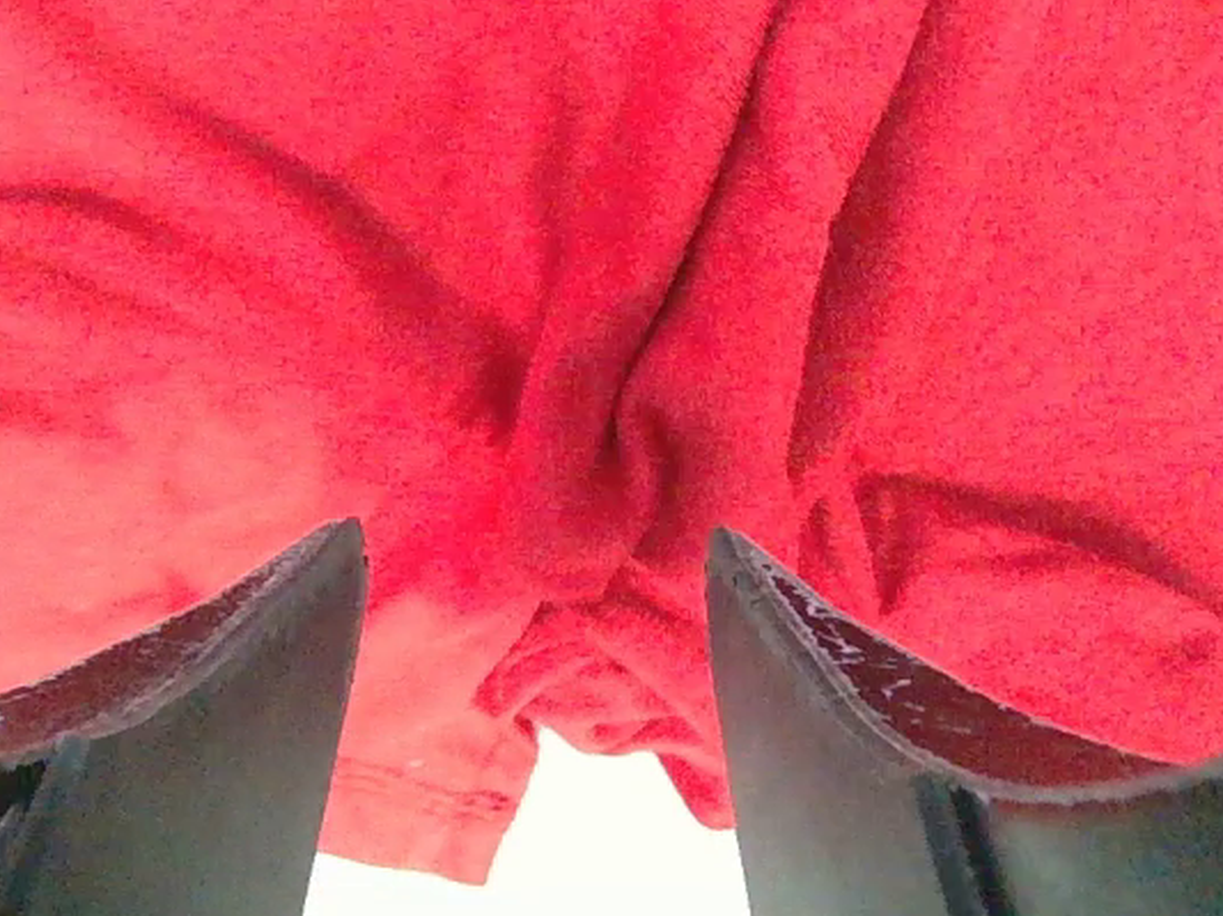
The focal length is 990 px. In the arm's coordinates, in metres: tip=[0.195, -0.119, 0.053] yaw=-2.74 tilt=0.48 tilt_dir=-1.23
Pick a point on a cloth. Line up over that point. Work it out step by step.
Cloth: at (923, 226)
Spot straight below the gripper: (533, 504)
Gap right in the picture: about 0.065 m
Gap up in the picture: about 0.042 m
Picture right, in the arm's axes = (cos(yaw), sin(yaw)) = (cos(-2.74), sin(-2.74)) = (-0.920, -0.391)
Picture up, in the arm's axes = (-sin(yaw), cos(yaw)) = (0.391, -0.920)
Move = gap right * picture right + gap up * picture up = 0.065 * (-0.920, -0.391) + 0.042 * (0.391, -0.920) = (-0.043, -0.064) m
New position = tip + move = (0.195, -0.119) + (-0.043, -0.064) = (0.152, -0.183) m
Length of the move = sqrt((-0.043)^2 + (-0.064)^2) = 0.077 m
Already lined up (within 0.02 m)? 0.077 >= 0.02, so no
